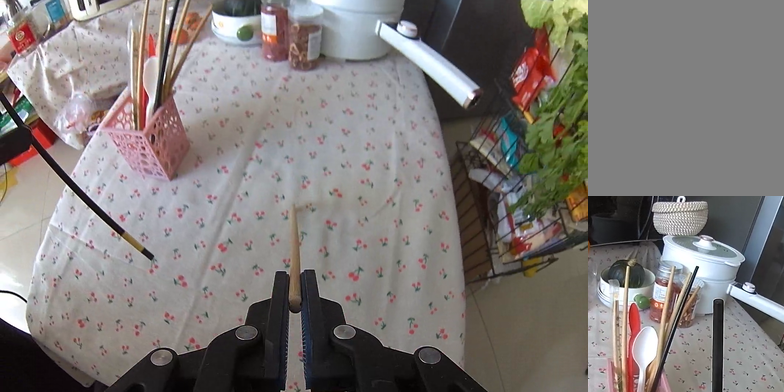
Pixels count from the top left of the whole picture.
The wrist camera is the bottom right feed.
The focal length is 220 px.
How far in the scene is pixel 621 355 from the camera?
10.86 inches

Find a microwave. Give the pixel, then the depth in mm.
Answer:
(603,205), 596 mm

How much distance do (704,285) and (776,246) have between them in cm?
52.2

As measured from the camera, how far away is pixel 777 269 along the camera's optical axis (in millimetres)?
1049

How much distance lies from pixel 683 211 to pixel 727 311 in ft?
1.116

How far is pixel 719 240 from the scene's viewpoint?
879mm

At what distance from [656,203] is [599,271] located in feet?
0.979

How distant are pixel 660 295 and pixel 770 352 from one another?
12.86 inches

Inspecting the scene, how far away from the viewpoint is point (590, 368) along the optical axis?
14.61 inches

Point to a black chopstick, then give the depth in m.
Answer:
[718,354], 0.129 m

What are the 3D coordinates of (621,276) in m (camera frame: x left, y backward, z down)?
(0.165, -0.544, -0.050)

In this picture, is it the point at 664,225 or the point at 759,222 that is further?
the point at 759,222

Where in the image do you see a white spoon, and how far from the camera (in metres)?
(645,346), 0.281 metres

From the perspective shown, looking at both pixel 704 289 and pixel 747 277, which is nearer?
pixel 704 289

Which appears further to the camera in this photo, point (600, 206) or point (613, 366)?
point (600, 206)

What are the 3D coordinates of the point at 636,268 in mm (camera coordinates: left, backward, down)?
(132, -573, -72)

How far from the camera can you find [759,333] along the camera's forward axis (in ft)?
2.008

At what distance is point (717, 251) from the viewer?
0.612 m

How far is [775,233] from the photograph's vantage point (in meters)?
0.796

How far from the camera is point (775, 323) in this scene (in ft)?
4.402
